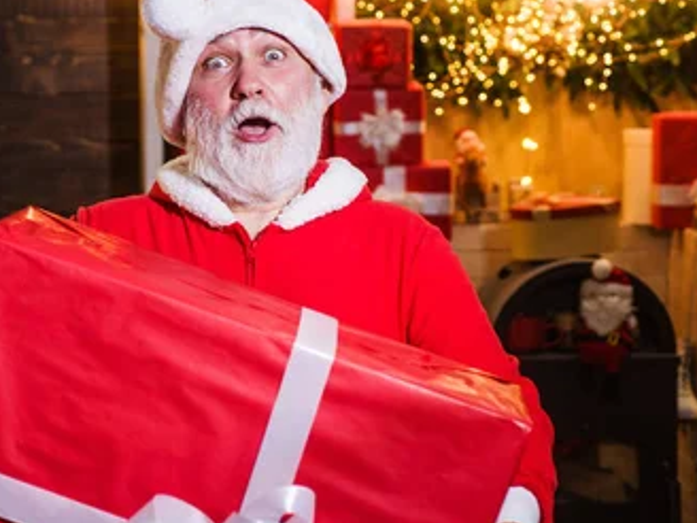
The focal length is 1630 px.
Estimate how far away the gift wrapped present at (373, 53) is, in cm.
417.6
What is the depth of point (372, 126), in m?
4.21
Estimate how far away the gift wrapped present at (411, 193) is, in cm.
422.7
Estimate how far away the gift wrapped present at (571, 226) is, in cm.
434.4
